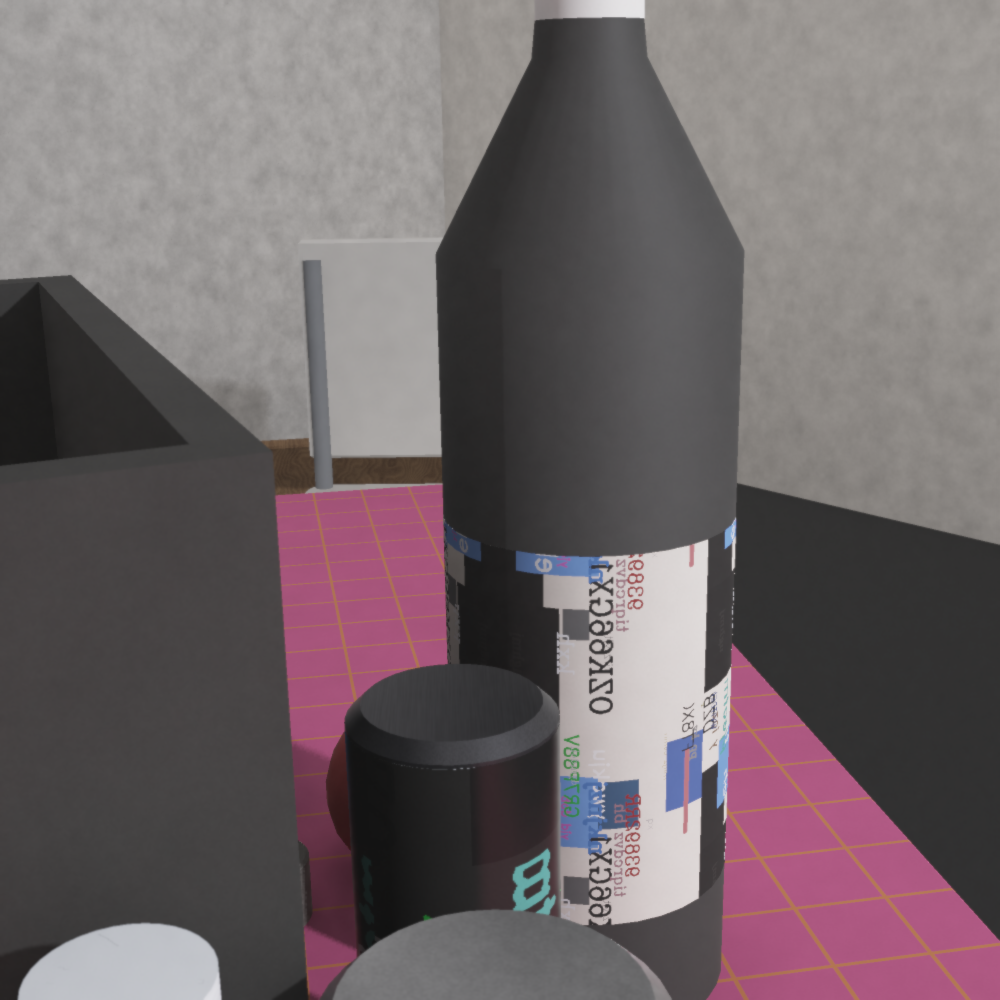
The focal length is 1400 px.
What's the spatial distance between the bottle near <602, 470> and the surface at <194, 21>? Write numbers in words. three hundred seventy-four centimetres
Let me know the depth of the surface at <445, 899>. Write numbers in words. thirty-three centimetres
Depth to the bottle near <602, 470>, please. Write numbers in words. thirty-eight centimetres
